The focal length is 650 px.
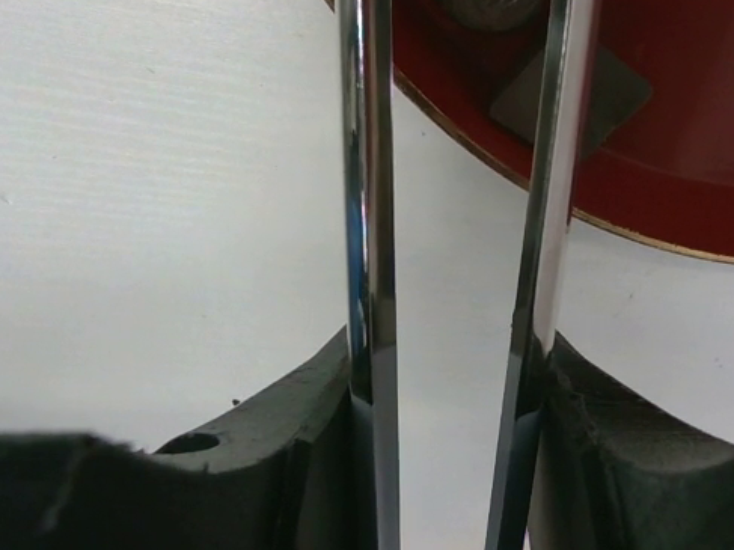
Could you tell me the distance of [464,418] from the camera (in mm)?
240

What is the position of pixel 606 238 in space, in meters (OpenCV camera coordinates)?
(0.072, -0.011, 0.187)

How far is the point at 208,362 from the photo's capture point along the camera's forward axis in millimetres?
225

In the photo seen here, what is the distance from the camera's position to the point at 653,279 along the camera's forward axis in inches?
7.71

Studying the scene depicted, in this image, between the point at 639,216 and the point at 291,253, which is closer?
the point at 639,216

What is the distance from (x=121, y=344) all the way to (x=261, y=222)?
0.068 meters

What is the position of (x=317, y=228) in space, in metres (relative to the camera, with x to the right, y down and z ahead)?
(-0.013, -0.014, 0.190)

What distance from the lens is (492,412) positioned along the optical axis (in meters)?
0.237

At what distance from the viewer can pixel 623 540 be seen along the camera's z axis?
2.10 inches

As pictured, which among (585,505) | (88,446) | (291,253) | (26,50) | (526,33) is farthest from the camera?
(291,253)

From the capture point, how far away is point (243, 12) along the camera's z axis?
0.153 m

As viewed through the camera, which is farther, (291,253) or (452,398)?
(452,398)

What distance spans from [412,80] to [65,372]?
161mm

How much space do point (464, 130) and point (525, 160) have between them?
18mm

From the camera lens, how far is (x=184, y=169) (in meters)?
0.180

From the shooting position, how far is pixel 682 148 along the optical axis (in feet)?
0.537

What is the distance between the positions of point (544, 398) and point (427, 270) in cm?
10.5

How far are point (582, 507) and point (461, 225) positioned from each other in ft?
0.414

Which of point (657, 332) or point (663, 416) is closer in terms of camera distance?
point (663, 416)

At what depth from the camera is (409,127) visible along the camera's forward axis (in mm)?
169

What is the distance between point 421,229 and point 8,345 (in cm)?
13.7

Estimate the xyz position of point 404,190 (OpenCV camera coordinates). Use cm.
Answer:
(1.1, -2.4, 18.0)

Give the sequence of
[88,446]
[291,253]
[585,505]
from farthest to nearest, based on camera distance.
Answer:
[291,253]
[585,505]
[88,446]
